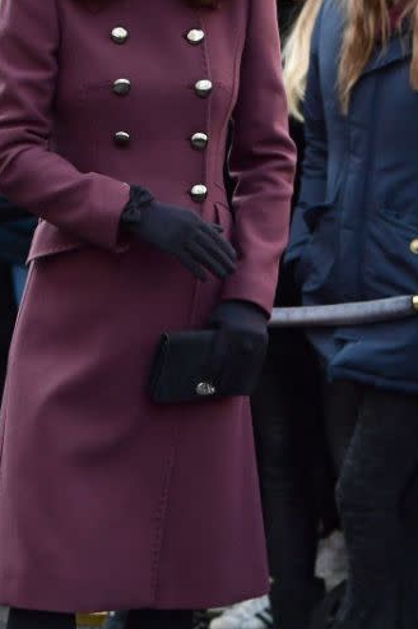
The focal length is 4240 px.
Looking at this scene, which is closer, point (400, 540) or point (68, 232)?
point (68, 232)

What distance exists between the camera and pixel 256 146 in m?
8.60

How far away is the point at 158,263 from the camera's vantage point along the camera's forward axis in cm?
827

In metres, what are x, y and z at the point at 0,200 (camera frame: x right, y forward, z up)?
(-0.62, 12.68, 0.34)

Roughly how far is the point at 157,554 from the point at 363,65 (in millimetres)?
2385

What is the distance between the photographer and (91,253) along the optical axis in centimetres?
822

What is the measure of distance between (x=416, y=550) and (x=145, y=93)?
2.69 m

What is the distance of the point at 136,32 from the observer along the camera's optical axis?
322 inches

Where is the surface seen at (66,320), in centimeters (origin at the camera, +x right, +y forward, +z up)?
(-28, 824, -1)

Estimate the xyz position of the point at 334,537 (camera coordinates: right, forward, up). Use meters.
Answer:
(0.37, 12.56, -0.66)

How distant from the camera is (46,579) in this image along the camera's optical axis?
8111 mm

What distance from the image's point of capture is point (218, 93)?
8.29 m

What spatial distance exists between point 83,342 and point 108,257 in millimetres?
173

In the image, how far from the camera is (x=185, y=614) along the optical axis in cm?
852

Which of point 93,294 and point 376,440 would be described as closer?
point 93,294

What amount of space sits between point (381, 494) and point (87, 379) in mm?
2311

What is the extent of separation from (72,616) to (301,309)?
235 centimetres

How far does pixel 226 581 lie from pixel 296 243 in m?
2.45

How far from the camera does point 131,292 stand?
27.0ft

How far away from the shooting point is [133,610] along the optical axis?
8409mm

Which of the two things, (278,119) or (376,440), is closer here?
(278,119)
